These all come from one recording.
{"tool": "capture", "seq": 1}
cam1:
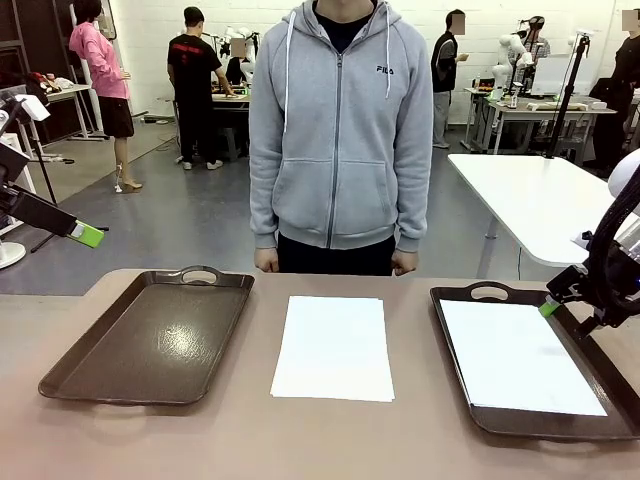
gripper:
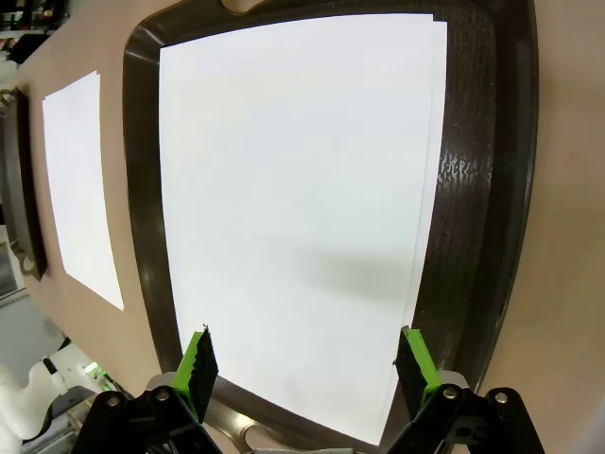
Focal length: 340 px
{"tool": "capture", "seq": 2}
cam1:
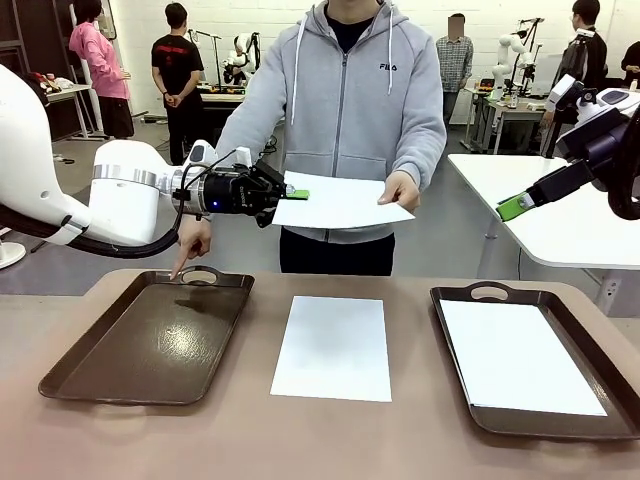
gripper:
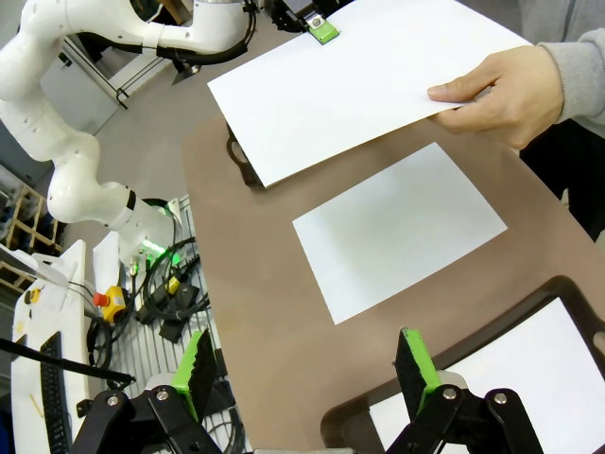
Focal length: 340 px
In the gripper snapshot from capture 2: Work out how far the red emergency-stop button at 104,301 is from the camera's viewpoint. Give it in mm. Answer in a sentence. The depth is 824 millimetres.
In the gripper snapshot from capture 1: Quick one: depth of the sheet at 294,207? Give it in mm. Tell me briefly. Approximately 214 millimetres.
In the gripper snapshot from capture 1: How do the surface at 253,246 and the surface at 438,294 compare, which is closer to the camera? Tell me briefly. Looks like the surface at 438,294.
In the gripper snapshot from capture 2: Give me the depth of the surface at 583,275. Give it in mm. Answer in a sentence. It's 364 millimetres away.
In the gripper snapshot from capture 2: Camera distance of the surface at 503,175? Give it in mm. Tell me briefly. Around 485 millimetres.
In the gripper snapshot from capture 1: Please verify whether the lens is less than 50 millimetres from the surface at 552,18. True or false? false
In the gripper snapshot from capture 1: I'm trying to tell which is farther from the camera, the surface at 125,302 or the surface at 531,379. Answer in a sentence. The farther one is the surface at 125,302.
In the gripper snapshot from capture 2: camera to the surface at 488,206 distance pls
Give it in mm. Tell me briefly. Estimated at 473 millimetres.
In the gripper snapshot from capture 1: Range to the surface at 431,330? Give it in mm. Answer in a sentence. It's roughly 189 millimetres from the lens.
